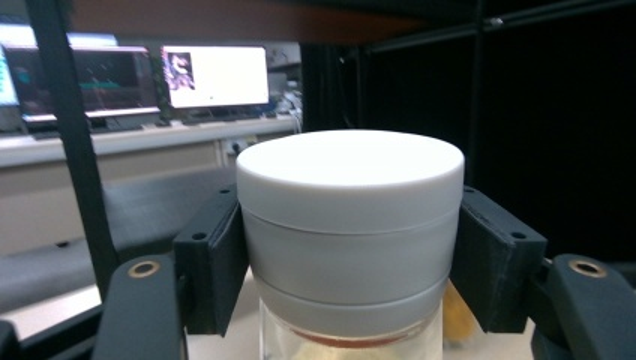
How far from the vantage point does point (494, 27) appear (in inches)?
32.98

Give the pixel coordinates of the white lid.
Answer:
(348, 218)

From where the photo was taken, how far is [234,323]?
29.1 cm

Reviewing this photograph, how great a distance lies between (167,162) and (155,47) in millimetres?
717

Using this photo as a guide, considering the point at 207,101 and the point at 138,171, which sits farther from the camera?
the point at 207,101

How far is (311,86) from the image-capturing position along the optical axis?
5.238 feet

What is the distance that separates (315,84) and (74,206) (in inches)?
44.59

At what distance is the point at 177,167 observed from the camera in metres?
1.37

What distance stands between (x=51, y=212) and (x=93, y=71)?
735 millimetres

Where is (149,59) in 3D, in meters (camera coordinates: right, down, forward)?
(-0.856, -0.618, 1.645)

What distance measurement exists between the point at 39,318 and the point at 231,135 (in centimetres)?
118.3

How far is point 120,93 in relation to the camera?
1589 mm

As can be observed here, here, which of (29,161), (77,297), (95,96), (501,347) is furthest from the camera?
(95,96)

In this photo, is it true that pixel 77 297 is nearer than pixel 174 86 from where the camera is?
Yes

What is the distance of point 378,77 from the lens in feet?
4.40

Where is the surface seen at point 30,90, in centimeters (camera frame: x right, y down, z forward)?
(-126.5, -39.8, 142.6)

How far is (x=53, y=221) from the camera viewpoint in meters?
1.16

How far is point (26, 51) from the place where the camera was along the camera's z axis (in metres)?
1.40
